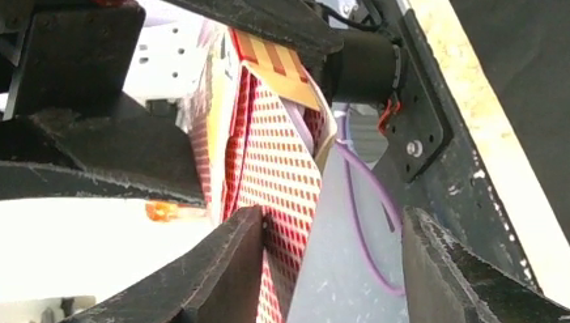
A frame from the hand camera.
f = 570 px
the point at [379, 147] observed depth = 52.6 cm.
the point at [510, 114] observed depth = 36.5 cm.
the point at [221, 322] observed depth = 9.1 cm.
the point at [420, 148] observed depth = 44.9 cm.
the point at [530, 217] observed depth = 34.6 cm.
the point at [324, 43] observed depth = 17.9 cm.
